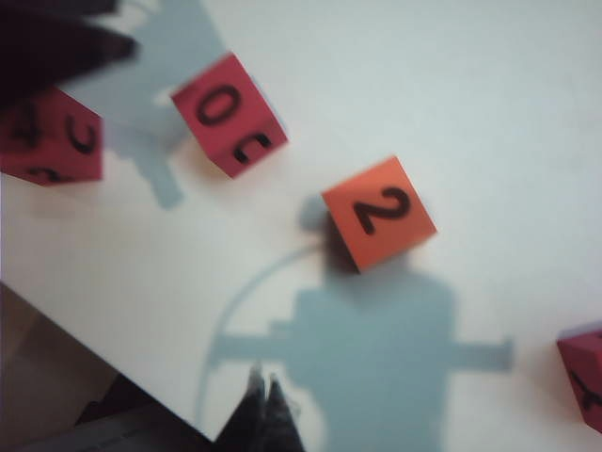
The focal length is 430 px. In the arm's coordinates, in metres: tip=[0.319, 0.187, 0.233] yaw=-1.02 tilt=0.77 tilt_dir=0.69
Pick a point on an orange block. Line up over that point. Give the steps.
Orange block: pixel (381, 218)
Where the gripper would land: (336, 341)
Gap right in the image ≈ 0.031 m
Gap up in the image ≈ 0.073 m
Image right, in the arm's axes = (cos(yaw), sin(yaw)) = (cos(-1.02), sin(-1.02)) = (0.523, -0.852)
Image up, in the arm's axes = (-sin(yaw), cos(yaw)) = (0.852, 0.523)
Move = gap right × image right + gap up × image up = 0.031 × (0.523, -0.852) + 0.073 × (0.852, 0.523) = (0.078, 0.012) m
Goal = tip + move = (0.319, 0.187) + (0.078, 0.012) = (0.397, 0.199) m
Length of the move = √(0.078² + 0.012²) = 0.079 m
Lined up before the move (within 0.02 m)? 0.079 ≥ 0.02, so no
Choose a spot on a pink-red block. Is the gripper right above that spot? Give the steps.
Pink-red block: pixel (579, 350)
Where the gripper would land: (336, 341)
Gap right in the image ≈ 0.140 m
Gap up in the image ≈ 0.001 m
Image right, in the arm's axes = (cos(yaw), sin(yaw)) = (cos(-1.02), sin(-1.02)) = (0.523, -0.852)
Image up, in the arm's axes = (-sin(yaw), cos(yaw)) = (0.852, 0.523)
Move = gap right × image right + gap up × image up = 0.140 × (0.523, -0.852) + 0.001 × (0.852, 0.523) = (0.074, -0.119) m
Goal = tip + move = (0.319, 0.187) + (0.074, -0.119) = (0.393, 0.068) m
Length of the move = √(0.074² + (-0.119)²) = 0.140 m
Lined up (within 0.02 m)? 0.140 ≥ 0.02, so no
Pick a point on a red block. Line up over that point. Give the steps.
Red block: pixel (230, 120)
Where the gripper would land: (336, 341)
Gap right in the image ≈ -0.063 m
Gap up in the image ≈ 0.138 m
Image right, in the arm's axes = (cos(yaw), sin(yaw)) = (cos(-1.02), sin(-1.02)) = (0.523, -0.852)
Image up, in the arm's axes = (-sin(yaw), cos(yaw)) = (0.852, 0.523)
Move = gap right × image right + gap up × image up = -0.063 × (0.523, -0.852) + 0.138 × (0.852, 0.523) = (0.085, 0.126) m
Goal = tip + move = (0.319, 0.187) + (0.085, 0.126) = (0.404, 0.313) m
Length of the move = √(0.085² + 0.126²) = 0.152 m
Lined up before the move (within 0.02 m)? 0.152 ≥ 0.02, so no
